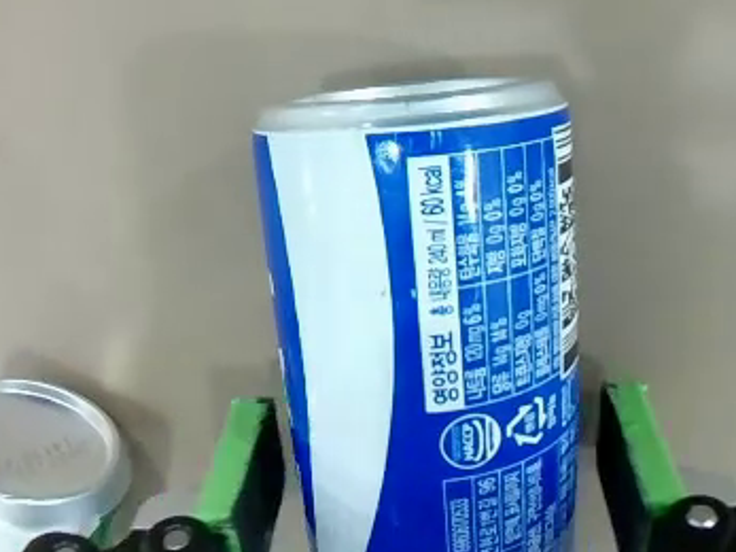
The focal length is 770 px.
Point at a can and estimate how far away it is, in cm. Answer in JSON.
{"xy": [418, 219], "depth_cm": 9.6}
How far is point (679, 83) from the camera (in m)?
0.13
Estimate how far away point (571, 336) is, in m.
0.11
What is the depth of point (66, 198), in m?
0.16
